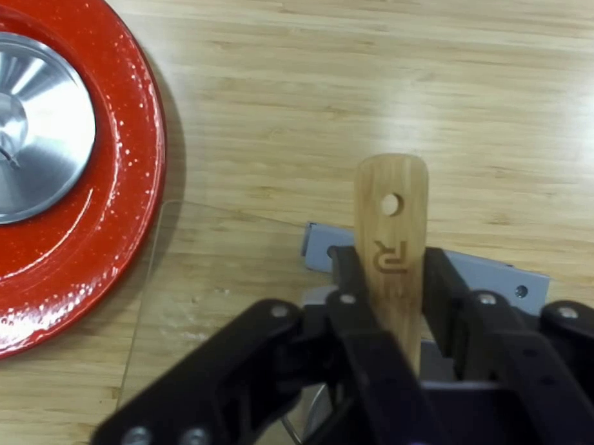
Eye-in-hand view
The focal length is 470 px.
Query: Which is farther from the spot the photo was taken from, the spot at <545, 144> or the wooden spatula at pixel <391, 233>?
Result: the spot at <545, 144>
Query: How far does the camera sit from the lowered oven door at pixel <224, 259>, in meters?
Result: approx. 0.307 meters
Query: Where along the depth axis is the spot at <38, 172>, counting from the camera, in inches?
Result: approx. 11.5 inches
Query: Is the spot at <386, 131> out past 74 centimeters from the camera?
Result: no
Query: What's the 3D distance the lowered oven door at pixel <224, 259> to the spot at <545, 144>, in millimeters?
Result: approx. 229 millimeters
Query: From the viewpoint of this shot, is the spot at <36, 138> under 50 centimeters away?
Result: yes
